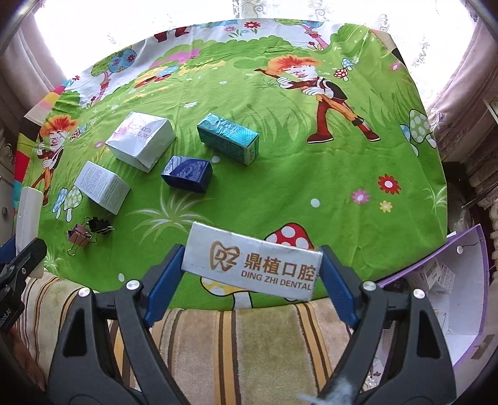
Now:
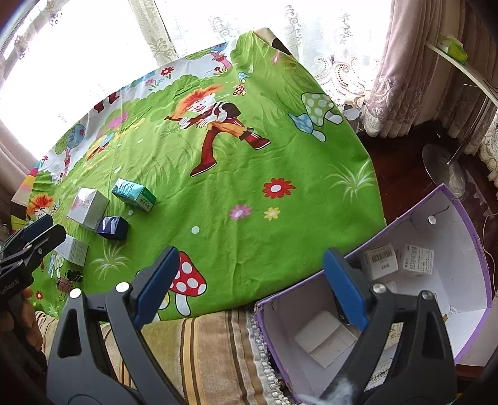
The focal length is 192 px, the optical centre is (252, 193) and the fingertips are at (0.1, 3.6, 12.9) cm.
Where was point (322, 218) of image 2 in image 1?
[417, 222]
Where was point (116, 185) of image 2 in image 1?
[206, 120]
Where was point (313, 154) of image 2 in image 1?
[414, 166]
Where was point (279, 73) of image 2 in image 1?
[394, 80]
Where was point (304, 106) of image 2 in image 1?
[408, 119]
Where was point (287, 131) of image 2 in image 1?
[395, 135]
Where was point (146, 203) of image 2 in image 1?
[251, 155]
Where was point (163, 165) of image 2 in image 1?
[266, 118]
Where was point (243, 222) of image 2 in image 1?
[364, 207]
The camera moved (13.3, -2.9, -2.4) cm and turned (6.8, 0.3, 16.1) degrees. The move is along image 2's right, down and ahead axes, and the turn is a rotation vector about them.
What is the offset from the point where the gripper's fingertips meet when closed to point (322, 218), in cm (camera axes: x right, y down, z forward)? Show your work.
In image 1: (417, 222)
Lens distortion: too large to triangulate
Estimated depth ≈ 19.1 cm
Right of the camera ≈ 7.4 cm
Down from the camera ≈ 2.6 cm
From the fingertips = (right, down, depth) - fingertips = (7.4, 2.6, 19.1) - (0.1, 3.6, 12.9) = (7.3, -1.0, 6.2) cm
Would the fingertips close on that exact spot? no
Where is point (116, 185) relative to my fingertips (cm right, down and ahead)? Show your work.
In image 1: (206, 120)
Lens distortion: too large to triangulate
Estimated depth ≈ 23.5 cm
Right of the camera ≈ -20.4 cm
Down from the camera ≈ -1.3 cm
From the fingertips = (right, down, depth) - fingertips = (-20.4, -1.3, 23.5) - (0.1, 3.6, 12.9) = (-20.5, -4.9, 10.6) cm
Would the fingertips close on that exact spot? no
